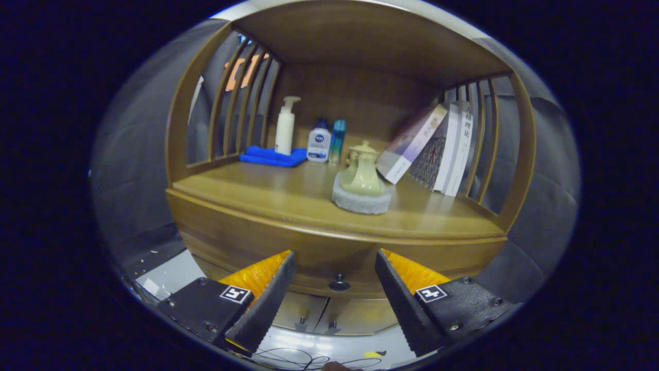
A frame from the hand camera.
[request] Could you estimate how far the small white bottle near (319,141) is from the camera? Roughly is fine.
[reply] The camera is separated from the small white bottle near (319,141) by 43 centimetres.
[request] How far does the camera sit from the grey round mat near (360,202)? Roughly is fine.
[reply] The camera is separated from the grey round mat near (360,202) by 18 centimetres.
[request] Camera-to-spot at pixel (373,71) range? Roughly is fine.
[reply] In camera coordinates, the spot at pixel (373,71) has a depth of 38 centimetres.
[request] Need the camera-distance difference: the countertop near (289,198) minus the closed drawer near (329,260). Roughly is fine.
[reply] The front-to-back separation from the closed drawer near (329,260) back to the countertop near (289,198) is 5 centimetres.
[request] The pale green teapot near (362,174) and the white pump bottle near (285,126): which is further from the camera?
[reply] Of the pale green teapot near (362,174) and the white pump bottle near (285,126), the camera is farther from the white pump bottle.
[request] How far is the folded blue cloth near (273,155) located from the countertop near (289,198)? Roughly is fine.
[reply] The real-world distance between the folded blue cloth near (273,155) and the countertop near (289,198) is approximately 20 centimetres.
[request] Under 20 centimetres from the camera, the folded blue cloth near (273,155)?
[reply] no
